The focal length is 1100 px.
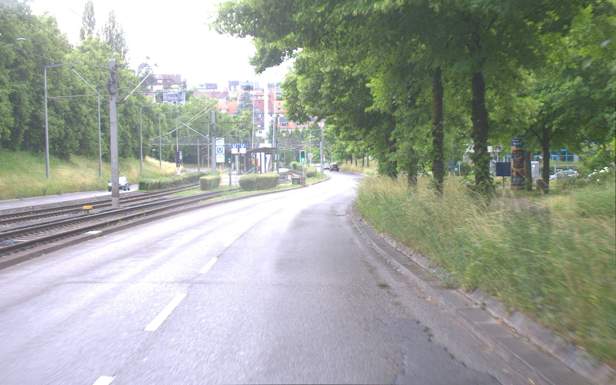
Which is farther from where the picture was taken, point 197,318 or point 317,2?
point 317,2

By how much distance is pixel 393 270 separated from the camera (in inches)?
714

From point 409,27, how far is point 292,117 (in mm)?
35476

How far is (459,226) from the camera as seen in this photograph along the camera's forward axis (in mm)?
16212

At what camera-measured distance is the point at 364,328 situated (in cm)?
1133

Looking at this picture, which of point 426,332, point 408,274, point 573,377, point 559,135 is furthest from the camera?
point 559,135

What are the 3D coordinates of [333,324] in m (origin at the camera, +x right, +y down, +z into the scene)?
(0.29, 1.42, 11.60)

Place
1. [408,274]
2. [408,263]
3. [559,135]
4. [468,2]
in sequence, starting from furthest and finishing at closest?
[559,135], [408,263], [408,274], [468,2]

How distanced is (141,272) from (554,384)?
10.4 metres

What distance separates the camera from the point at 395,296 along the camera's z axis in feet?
47.9

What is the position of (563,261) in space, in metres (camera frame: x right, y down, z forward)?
(2.65, 0.74, 11.31)

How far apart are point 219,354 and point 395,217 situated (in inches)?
692

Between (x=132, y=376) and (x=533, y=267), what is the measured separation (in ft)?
12.8

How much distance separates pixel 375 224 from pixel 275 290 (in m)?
17.8

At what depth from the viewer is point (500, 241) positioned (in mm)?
12559

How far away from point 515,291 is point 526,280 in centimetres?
147

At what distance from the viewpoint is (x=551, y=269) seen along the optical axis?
980cm

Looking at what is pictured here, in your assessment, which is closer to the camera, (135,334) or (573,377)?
(573,377)

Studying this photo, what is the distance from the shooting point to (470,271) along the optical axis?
13.8 metres

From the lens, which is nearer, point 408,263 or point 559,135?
point 408,263

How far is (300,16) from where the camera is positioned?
60.4 ft

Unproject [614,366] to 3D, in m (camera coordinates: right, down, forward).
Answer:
(2.15, 1.23, 7.66)

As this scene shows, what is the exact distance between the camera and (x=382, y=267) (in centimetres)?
1889
